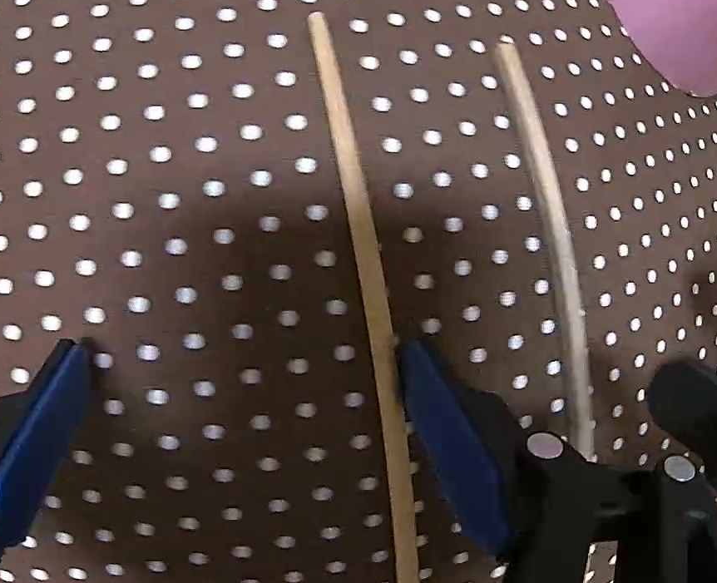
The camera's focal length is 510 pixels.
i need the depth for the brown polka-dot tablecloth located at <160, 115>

11.8 cm

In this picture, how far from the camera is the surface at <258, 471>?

12.2 cm

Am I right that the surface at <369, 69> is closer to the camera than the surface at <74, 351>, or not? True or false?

False

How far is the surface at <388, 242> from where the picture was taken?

12.9 cm

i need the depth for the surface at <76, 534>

11.2 cm

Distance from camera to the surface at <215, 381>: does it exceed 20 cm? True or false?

False

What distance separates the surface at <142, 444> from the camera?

11.6 cm

